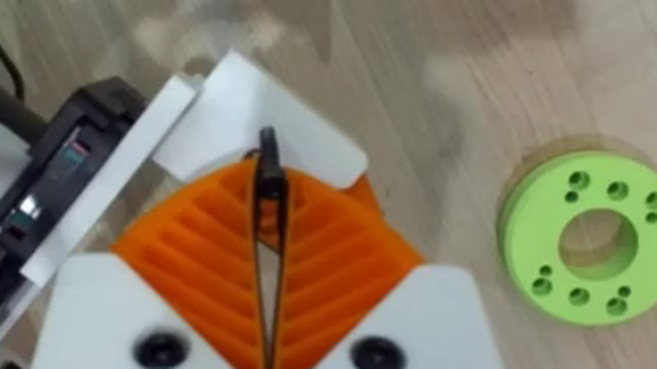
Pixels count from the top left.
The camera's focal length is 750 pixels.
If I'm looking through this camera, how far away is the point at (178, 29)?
36.7 centimeters
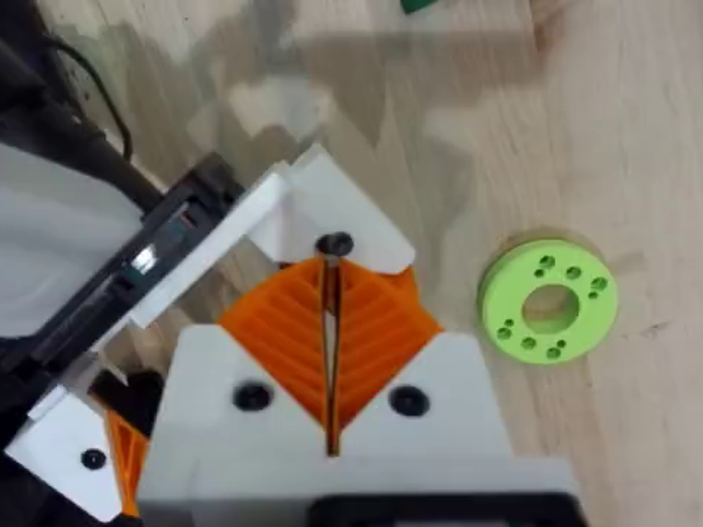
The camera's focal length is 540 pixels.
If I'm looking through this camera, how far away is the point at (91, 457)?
19.8 centimeters
